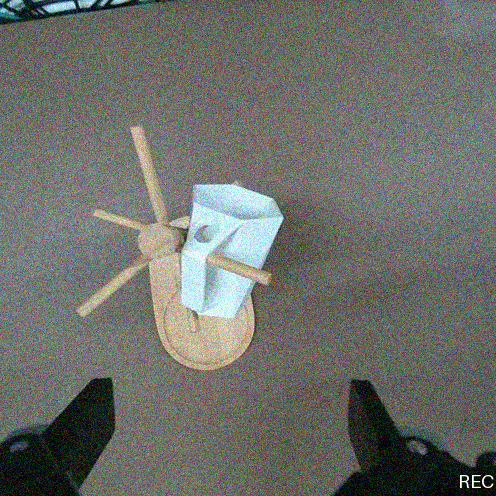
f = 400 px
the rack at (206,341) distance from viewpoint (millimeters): 568
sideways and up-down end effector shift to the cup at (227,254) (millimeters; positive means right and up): (-13, 46)
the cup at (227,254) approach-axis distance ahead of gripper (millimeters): 162
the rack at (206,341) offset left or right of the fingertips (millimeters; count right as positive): -62
